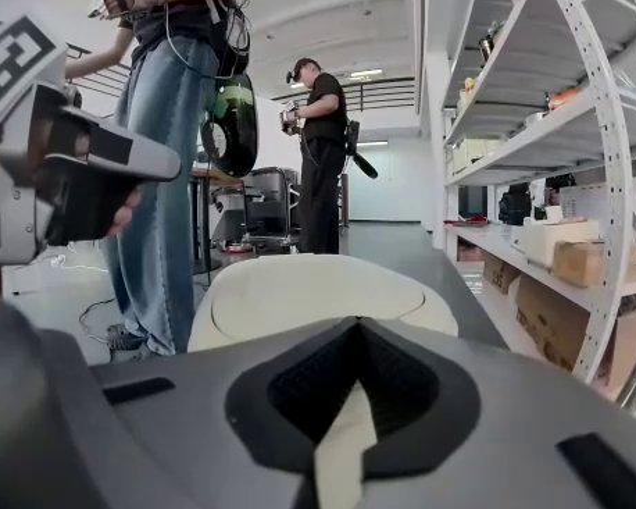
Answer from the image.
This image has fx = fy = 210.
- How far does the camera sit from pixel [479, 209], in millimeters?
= 4538
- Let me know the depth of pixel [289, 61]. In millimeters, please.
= 4848
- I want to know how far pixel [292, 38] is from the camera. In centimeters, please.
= 393.0
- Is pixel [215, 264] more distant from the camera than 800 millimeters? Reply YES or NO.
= YES.
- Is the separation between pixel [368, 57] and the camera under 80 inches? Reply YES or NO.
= NO.
